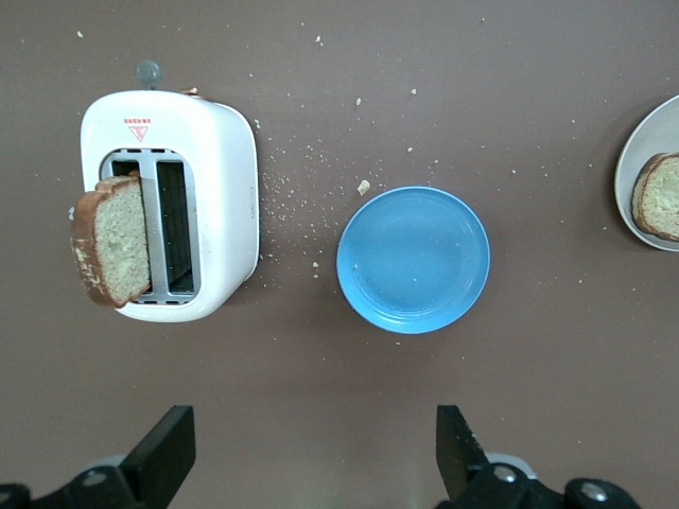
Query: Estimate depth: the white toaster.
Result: Around 36.7 centimetres.
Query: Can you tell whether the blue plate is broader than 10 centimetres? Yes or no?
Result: yes
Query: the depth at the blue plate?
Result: Depth: 54.6 centimetres.
